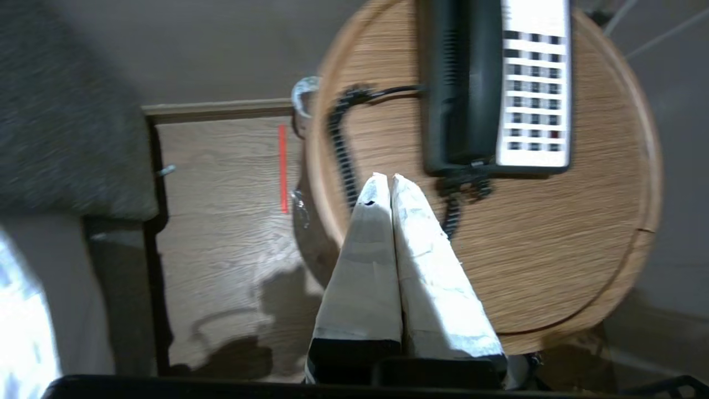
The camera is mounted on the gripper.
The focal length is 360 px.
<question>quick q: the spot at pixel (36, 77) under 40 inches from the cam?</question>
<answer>yes</answer>
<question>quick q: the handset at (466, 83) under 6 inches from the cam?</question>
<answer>no</answer>
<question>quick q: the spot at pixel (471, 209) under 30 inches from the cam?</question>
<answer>yes</answer>
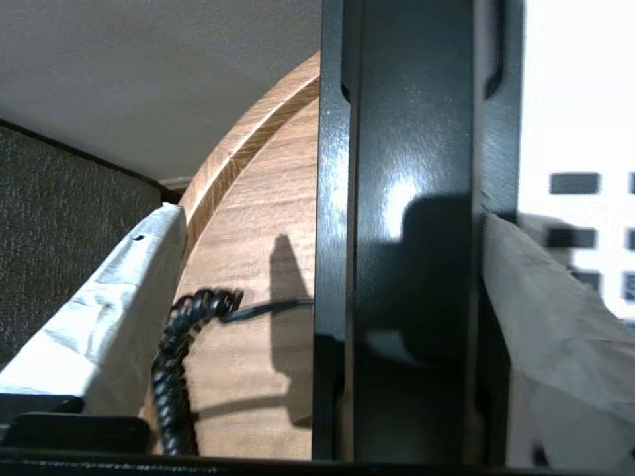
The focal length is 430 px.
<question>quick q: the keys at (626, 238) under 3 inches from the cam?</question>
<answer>no</answer>
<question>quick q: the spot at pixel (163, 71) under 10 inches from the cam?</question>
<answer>no</answer>
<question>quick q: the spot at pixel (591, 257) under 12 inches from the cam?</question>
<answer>yes</answer>
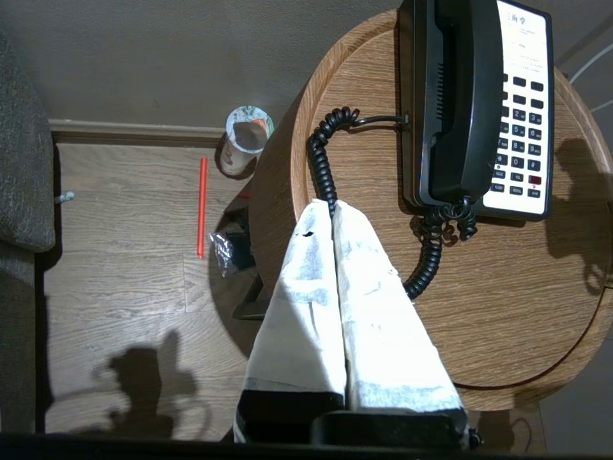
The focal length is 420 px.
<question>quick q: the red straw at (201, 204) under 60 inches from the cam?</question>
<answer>yes</answer>
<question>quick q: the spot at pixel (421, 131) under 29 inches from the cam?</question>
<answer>yes</answer>
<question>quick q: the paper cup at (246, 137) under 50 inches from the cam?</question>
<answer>yes</answer>
